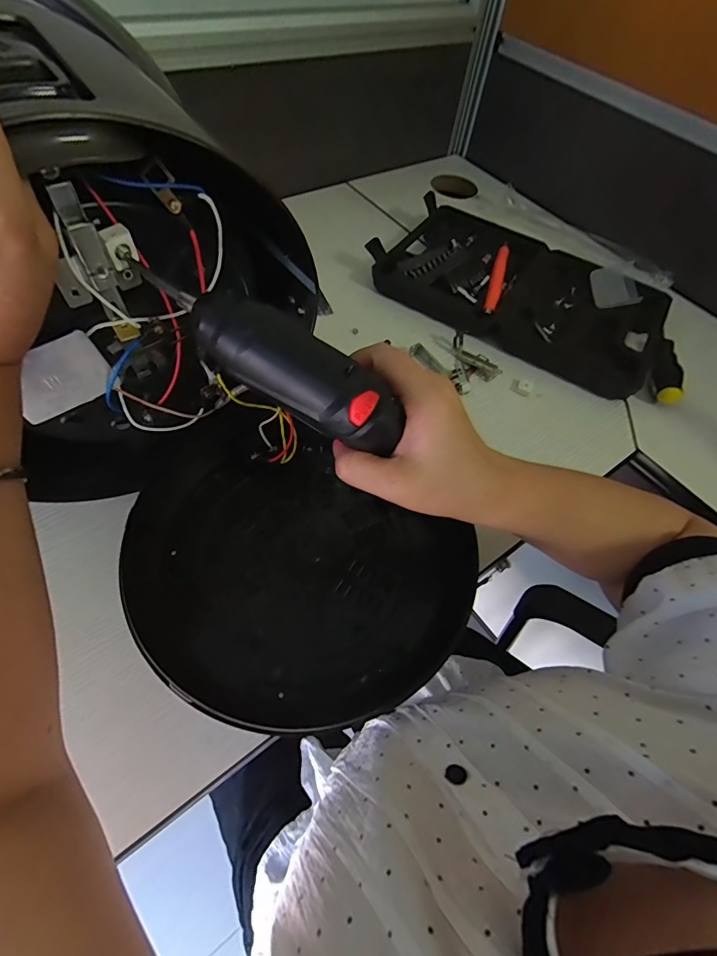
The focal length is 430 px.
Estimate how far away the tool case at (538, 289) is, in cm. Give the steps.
Edges: (368, 242), (683, 377)
Physical span: about 42.6 cm
Span in the image = sqrt((683 - 368)^2 + (377 - 242)^2) = 343 px
Depth = focal length * physical span / span in the image = 430 * 42.6 / 343 = 53.4 cm
